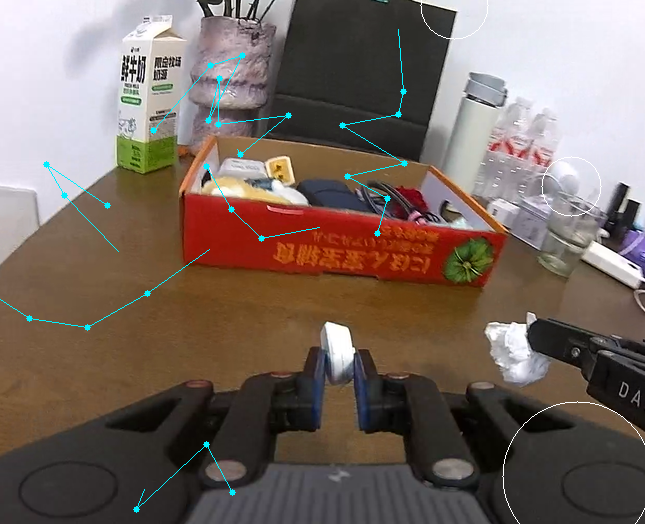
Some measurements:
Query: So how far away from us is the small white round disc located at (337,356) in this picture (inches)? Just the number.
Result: 6
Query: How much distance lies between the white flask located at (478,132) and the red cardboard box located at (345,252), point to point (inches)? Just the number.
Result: 14
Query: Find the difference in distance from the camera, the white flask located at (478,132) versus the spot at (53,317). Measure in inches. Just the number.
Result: 12
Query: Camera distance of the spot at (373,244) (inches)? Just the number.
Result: 14
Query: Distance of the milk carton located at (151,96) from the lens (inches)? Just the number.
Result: 18
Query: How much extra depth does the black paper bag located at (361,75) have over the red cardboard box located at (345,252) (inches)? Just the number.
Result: 7
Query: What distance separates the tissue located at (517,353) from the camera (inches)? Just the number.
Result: 8
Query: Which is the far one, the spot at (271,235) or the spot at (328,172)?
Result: spot at (328,172)
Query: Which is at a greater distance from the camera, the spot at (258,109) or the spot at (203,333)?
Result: spot at (258,109)
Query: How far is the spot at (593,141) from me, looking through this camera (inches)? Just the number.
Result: 27
